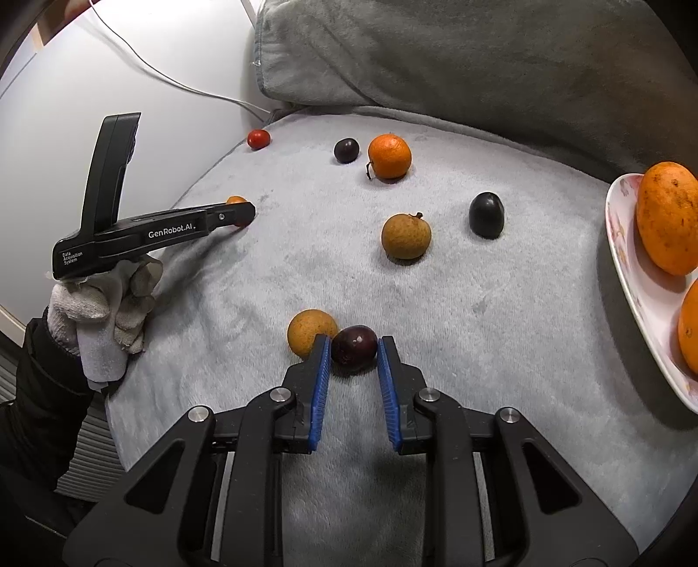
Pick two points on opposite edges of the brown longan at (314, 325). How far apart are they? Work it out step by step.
Physical span ~ 2.6 cm
Opposite edges: (288, 345), (329, 314)
Span in the image = sqrt((329 - 288)**2 + (345 - 314)**2) = 51 px
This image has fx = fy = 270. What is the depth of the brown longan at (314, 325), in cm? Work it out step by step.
Distance = focal length * physical span / span in the image = 270 * 2.6 / 51 = 13.8 cm
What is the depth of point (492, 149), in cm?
19.5
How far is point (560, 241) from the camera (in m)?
0.130
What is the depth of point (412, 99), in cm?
24.8
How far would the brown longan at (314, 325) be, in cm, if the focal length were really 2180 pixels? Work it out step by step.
Distance = focal length * physical span / span in the image = 2180 * 2.6 / 51 = 111.1 cm
